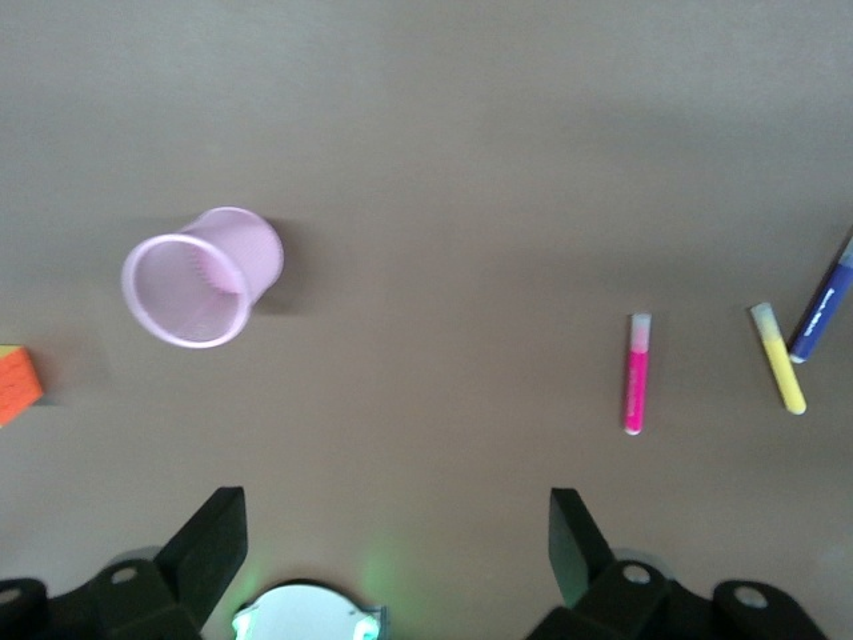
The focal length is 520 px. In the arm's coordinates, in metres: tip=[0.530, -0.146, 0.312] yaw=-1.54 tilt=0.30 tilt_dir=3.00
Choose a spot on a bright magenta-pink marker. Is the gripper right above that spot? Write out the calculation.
Bright magenta-pink marker: at (641, 320)
Spot straight below the gripper: (436, 262)
Offset right in the image ≈ 0.184 m
Offset up in the image ≈ -0.055 m
Image right, in the arm's axes = (cos(yaw), sin(yaw)) = (cos(-1.54), sin(-1.54)) = (0.031, -1.000)
Image up, in the arm's axes = (-sin(yaw), cos(yaw)) = (1.000, 0.031)
Move = offset right × image right + offset up × image up = 0.184 × (0.031, -1.000) + (-0.055) × (1.000, 0.031) = (-0.049, -0.186) m
New position = tip + move = (0.530, -0.146) + (-0.049, -0.186) = (0.481, -0.332) m
Distance to move = √((-0.049)² + (-0.186)²) = 0.192 m
Lined up (within 0.02 m)? 0.192 ≥ 0.02, so no
